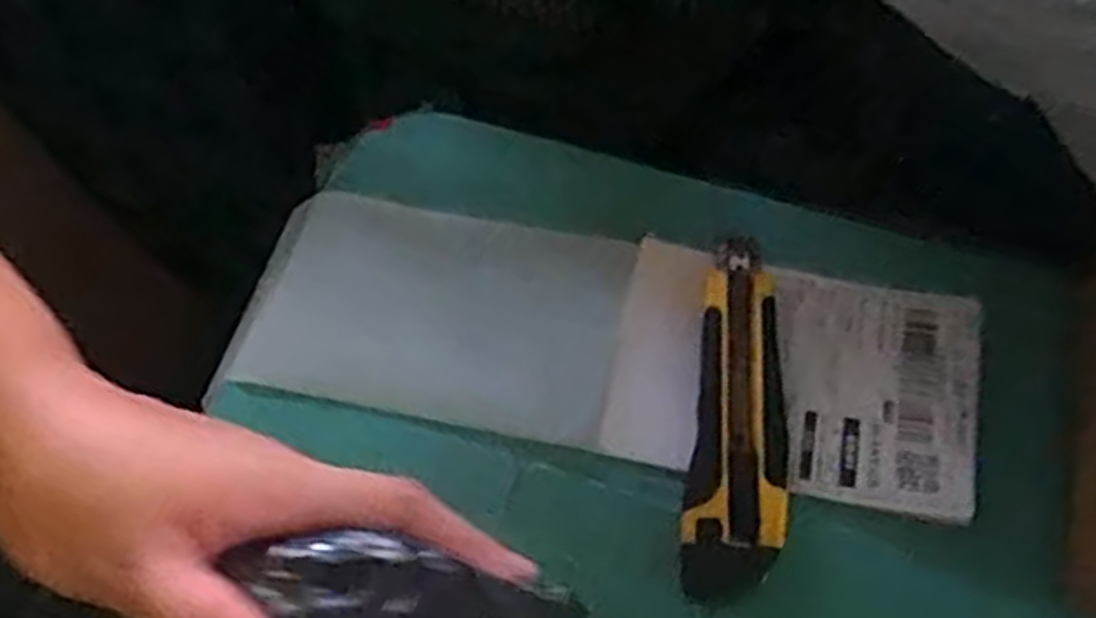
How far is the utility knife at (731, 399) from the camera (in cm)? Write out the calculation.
Opposite edges: (735, 236), (733, 600)
Physical size across the view ≈ 15.1 cm
Size in pixels = sqrt((735 - 733)^2 + (600 - 236)^2) = 364 px
Focal length ≈ 1050 px
Depth = focal length * physical size / size in pixels = 1050 * 15.1 / 364 = 43.6 cm
